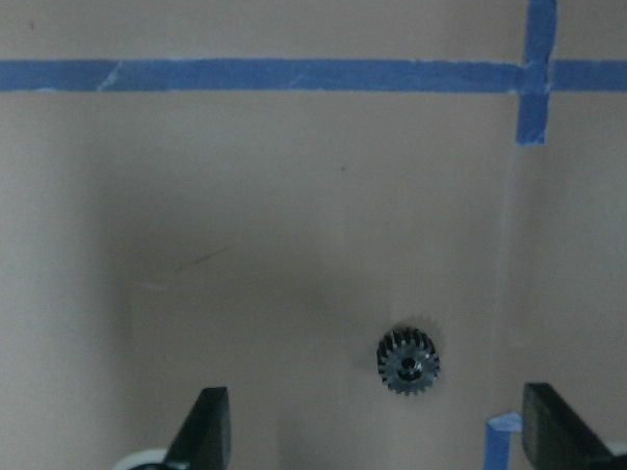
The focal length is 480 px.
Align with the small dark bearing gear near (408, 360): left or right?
right

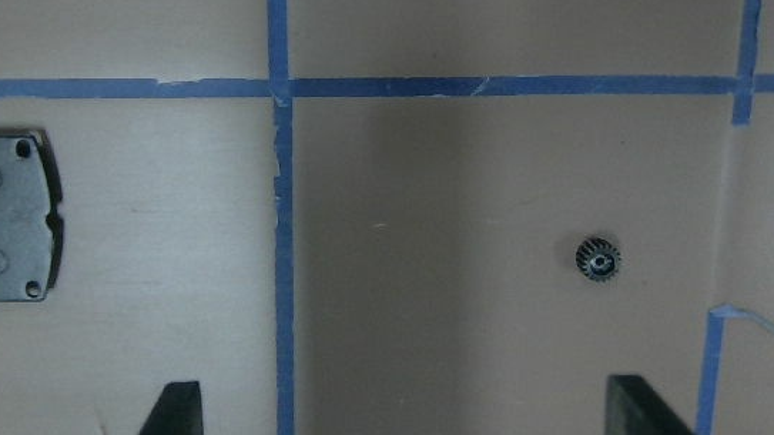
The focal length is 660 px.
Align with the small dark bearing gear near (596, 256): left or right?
right

